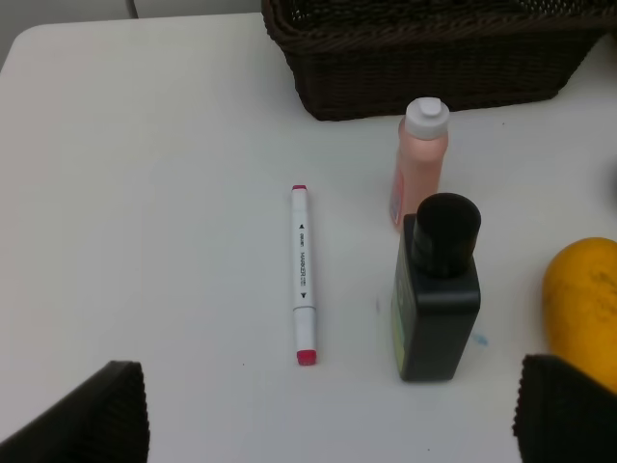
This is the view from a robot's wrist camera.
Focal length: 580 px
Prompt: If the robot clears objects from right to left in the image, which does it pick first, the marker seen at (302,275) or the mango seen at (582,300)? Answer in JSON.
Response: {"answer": "the mango"}

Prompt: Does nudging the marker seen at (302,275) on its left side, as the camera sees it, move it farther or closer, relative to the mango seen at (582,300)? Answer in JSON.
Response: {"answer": "closer"}

